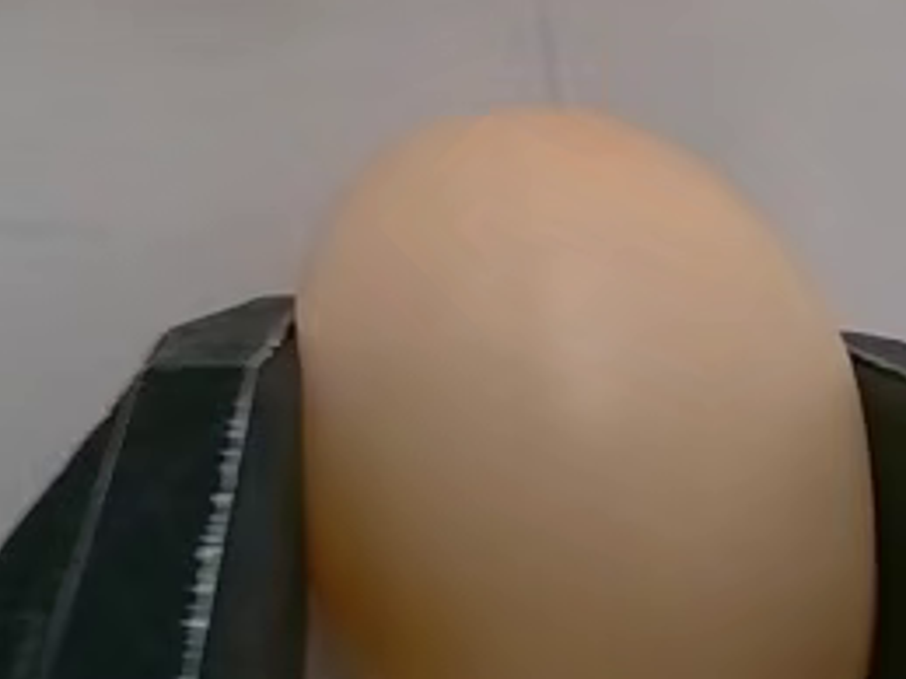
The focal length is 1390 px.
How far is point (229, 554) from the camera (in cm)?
6.8
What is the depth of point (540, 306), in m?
0.082
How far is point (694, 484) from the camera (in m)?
0.079
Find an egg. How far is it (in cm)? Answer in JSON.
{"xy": [596, 572], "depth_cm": 7.8}
